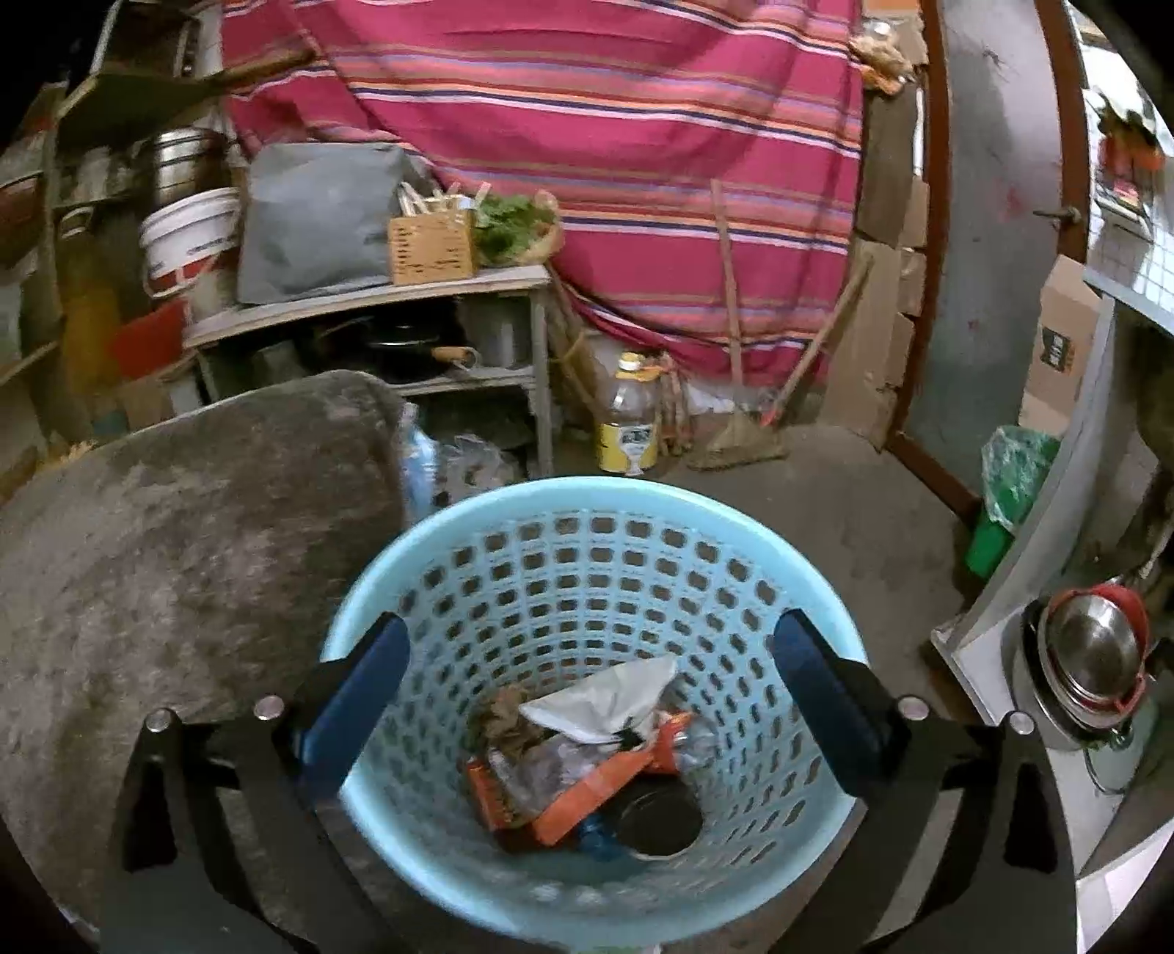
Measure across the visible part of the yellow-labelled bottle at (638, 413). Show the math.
Physical span ≈ 12.8 cm
Edge pixels: (606, 412), (657, 415)
Apparent span = √((657 − 606)² + (415 − 412)²) = 51 px
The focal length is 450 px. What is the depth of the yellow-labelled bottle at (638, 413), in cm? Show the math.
Depth = focal length × physical span / apparent span = 450 × 12.8 / 51 = 112.9 cm
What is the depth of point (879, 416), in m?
1.316
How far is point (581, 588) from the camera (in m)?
0.316
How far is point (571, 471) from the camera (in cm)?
116.1
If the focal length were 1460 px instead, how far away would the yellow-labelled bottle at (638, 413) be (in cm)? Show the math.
Depth = focal length × physical span / apparent span = 1460 × 12.8 / 51 = 366.4 cm
